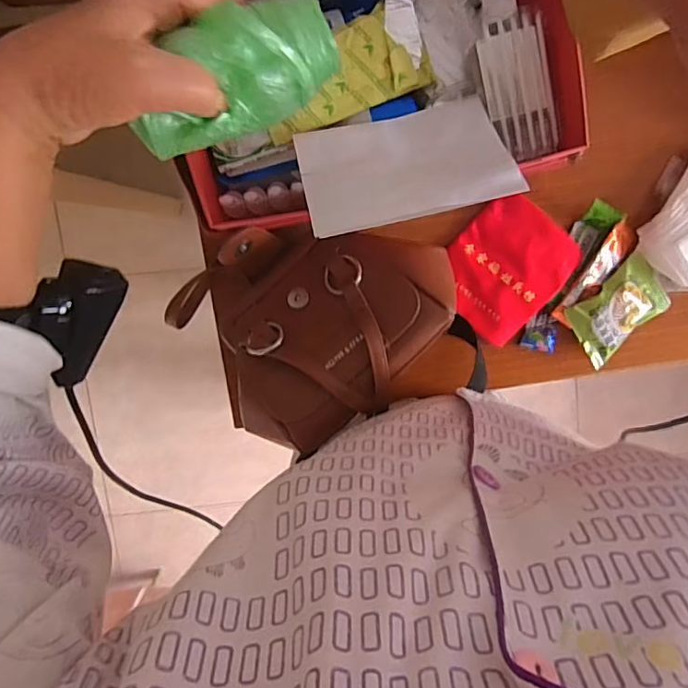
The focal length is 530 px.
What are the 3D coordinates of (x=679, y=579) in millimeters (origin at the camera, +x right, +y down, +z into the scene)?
(122, 85, 198)

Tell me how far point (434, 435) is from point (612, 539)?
11.6 cm

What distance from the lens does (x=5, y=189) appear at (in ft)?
0.78

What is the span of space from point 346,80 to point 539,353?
0.997 feet

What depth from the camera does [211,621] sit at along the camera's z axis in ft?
0.71

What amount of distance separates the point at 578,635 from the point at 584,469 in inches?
4.33

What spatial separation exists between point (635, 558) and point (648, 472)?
6.4 cm

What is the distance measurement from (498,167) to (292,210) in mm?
157

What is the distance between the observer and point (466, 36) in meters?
0.40

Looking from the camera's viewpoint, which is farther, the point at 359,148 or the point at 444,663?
the point at 359,148

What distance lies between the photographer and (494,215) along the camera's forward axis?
1.541 ft

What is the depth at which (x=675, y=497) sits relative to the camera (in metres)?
0.24

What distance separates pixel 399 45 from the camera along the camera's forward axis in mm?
391

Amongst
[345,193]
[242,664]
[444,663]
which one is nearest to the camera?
[444,663]

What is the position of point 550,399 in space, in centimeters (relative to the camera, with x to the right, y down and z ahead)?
(50.2, 12.8, 129.2)

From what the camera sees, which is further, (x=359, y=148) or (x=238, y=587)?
(x=359, y=148)

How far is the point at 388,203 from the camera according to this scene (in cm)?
35.8

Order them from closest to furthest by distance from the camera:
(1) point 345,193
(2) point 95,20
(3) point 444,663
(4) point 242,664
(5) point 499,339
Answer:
(3) point 444,663 < (4) point 242,664 < (2) point 95,20 < (1) point 345,193 < (5) point 499,339

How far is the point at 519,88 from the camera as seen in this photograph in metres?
0.38

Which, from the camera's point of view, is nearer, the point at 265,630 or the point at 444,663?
the point at 444,663

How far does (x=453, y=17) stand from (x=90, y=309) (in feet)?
1.13

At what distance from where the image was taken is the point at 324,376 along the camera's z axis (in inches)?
15.99

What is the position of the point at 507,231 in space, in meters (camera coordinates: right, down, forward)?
(0.148, -0.104, 0.469)
